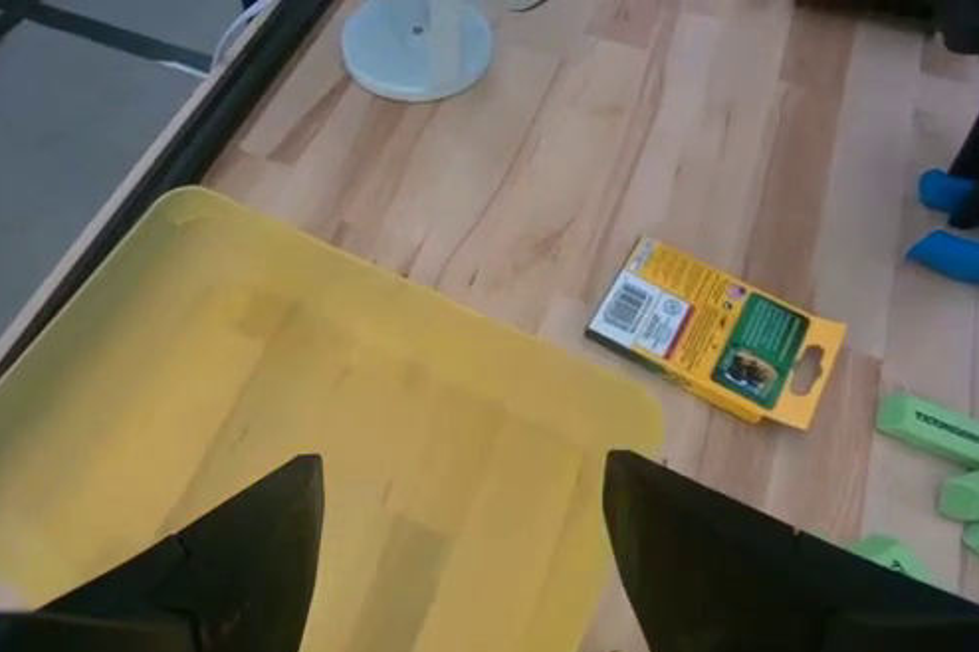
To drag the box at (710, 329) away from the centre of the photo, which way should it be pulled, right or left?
right

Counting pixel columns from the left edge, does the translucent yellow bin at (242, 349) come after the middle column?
no

